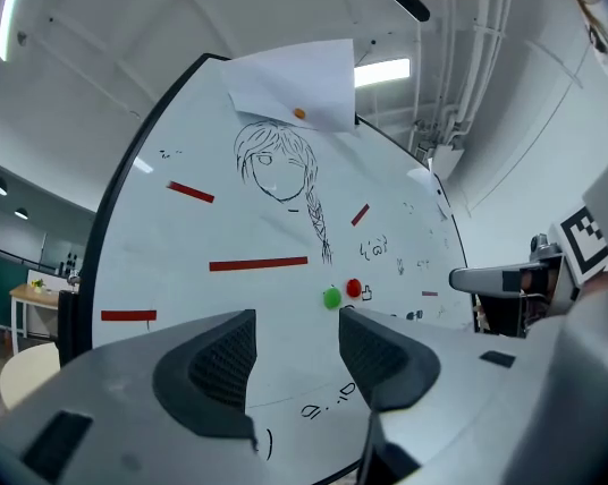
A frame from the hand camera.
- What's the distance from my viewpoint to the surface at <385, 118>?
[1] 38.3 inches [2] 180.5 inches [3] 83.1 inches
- 3
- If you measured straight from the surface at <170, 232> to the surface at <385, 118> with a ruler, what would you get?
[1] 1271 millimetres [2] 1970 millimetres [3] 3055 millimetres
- 3
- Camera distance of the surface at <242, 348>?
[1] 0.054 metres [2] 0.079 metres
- 2
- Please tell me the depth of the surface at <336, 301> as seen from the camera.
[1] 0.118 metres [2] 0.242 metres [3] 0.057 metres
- 2
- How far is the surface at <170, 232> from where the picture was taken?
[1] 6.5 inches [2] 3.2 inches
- 1
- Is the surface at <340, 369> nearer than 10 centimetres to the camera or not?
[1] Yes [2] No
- 2
